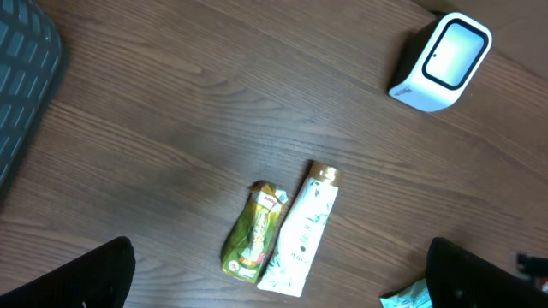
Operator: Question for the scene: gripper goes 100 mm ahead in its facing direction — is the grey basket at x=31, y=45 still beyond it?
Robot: Yes.
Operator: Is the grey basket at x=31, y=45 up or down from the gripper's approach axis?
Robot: Go up.
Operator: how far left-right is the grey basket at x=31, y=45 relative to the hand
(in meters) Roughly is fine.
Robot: Approximately 0.26 m to the left.
